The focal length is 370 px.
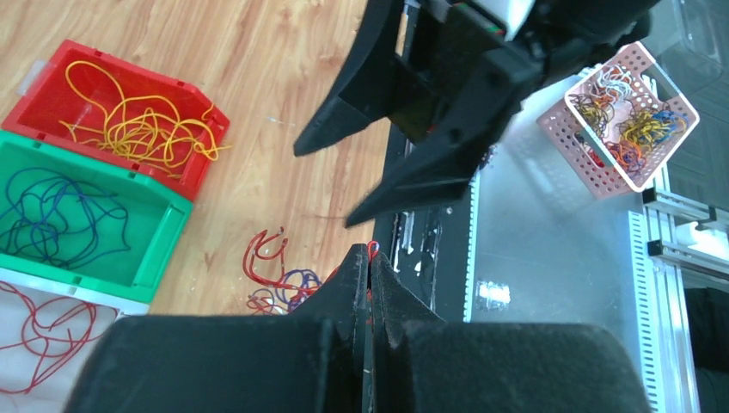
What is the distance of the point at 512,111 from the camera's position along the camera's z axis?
7.17 inches

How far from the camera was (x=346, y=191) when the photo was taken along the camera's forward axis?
0.541 m

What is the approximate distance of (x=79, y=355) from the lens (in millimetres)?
387

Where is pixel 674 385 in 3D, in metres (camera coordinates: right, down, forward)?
(0.522, 0.300, 0.631)

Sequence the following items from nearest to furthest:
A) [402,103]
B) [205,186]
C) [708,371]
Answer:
[402,103], [205,186], [708,371]

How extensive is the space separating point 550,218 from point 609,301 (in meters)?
0.174

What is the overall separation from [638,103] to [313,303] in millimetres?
908

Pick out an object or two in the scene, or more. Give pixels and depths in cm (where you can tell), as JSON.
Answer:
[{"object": "cables", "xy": [276, 277]}, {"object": "white bin", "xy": [34, 330], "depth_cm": 38.0}]

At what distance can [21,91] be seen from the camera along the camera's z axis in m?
0.441

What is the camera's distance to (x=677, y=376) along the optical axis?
2.093ft

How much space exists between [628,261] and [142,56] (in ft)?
2.839

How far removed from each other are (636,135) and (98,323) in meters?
0.921

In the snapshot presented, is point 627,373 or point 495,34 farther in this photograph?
point 495,34

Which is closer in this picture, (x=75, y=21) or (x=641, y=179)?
(x=75, y=21)

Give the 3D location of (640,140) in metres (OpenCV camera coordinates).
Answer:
(0.526, -0.136, 0.715)

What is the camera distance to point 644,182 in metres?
0.626

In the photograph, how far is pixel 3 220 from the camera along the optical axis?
1.266 ft

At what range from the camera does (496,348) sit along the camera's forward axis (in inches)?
1.29
